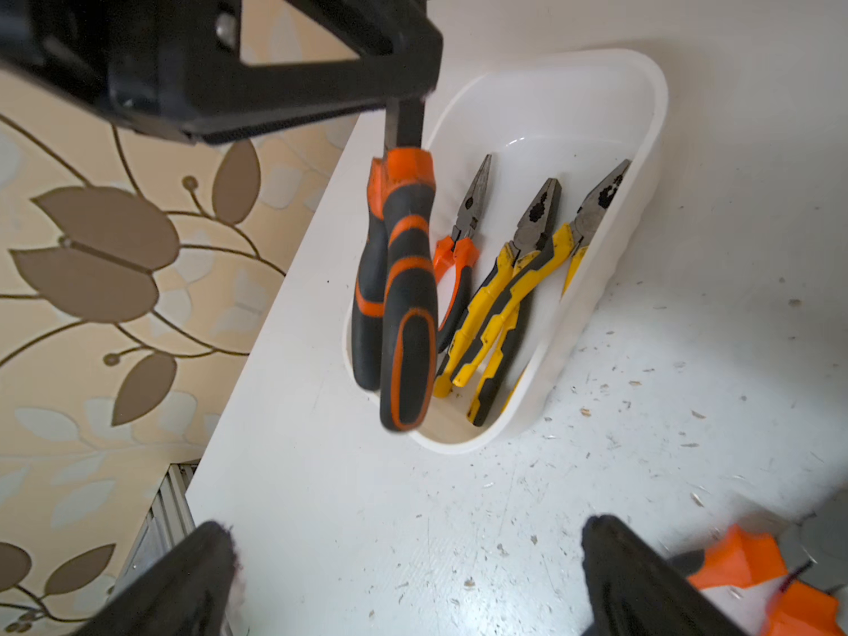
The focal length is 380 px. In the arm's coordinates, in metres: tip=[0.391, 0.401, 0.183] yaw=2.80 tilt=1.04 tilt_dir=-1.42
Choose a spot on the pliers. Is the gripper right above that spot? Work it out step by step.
Pliers: at (814, 571)
Spot straight below the gripper: (587, 520)
Offset right in the image ~ 0.087 m
Offset up in the image ~ -0.014 m
Image right, in the arm's axes = (cos(yaw), sin(yaw)) = (cos(2.80), sin(2.80)) = (-0.942, 0.335)
Image up, in the arm's axes = (-sin(yaw), cos(yaw)) = (-0.335, -0.942)
Move = offset right * image right + offset up * image up = 0.087 * (-0.942, 0.335) + (-0.014) * (-0.335, -0.942) = (-0.077, 0.042) m
Target = tip + move = (0.391, 0.401) + (-0.077, 0.042) = (0.314, 0.443) m
Distance to move = sqrt((-0.077)**2 + 0.042**2) = 0.088 m
Lined up (within 0.02 m)? 0.088 >= 0.02, so no
